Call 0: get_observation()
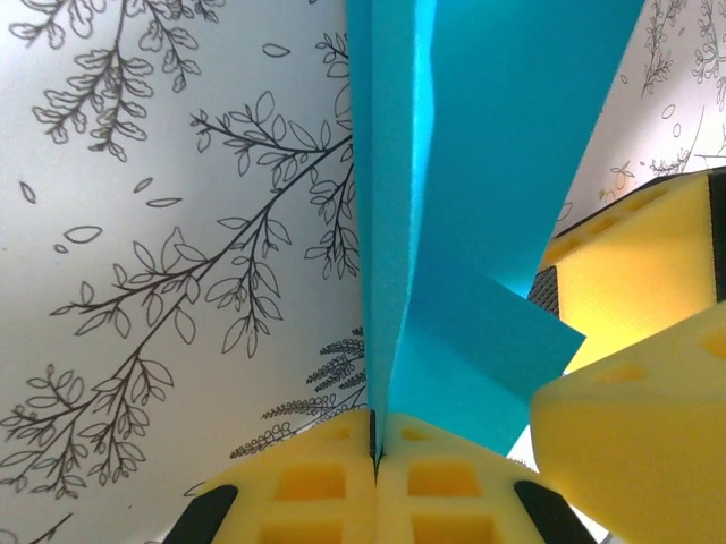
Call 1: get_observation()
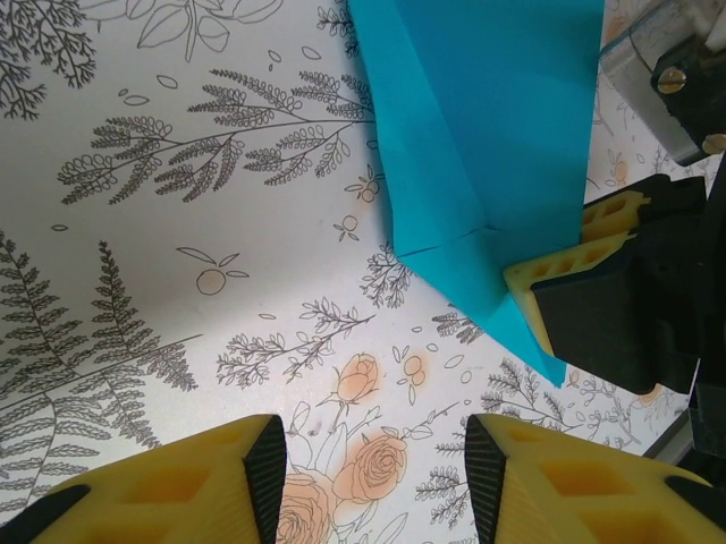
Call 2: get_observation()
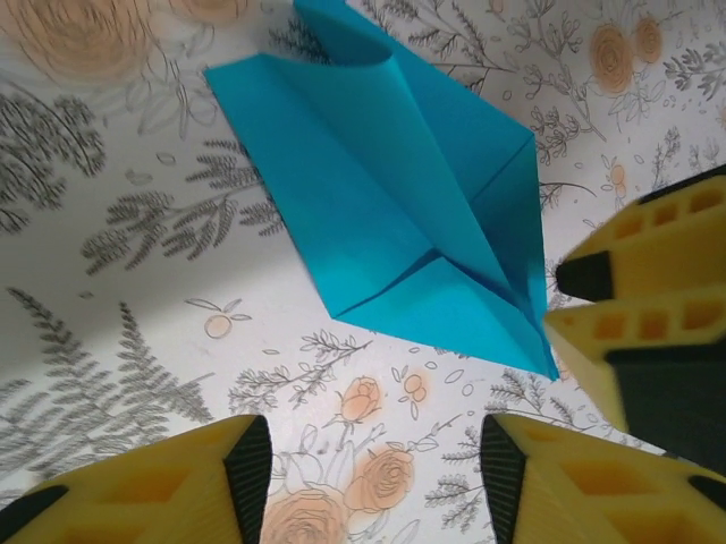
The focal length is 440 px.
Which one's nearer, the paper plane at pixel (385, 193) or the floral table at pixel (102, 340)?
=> floral table
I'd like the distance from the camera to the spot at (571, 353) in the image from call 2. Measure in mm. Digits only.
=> 137
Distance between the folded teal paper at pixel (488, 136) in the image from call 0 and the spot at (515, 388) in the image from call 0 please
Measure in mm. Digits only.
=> 55
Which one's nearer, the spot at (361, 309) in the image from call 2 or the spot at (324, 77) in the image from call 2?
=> spot at (324, 77) in the image from call 2
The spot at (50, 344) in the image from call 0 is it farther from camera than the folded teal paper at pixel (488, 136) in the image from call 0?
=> No
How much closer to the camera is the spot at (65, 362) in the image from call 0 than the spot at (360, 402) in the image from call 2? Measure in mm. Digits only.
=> 106
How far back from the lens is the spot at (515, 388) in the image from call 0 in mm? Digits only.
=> 93
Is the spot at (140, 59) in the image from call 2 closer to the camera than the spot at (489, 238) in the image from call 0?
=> No
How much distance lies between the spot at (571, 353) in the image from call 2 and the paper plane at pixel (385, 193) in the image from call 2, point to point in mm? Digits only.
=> 92
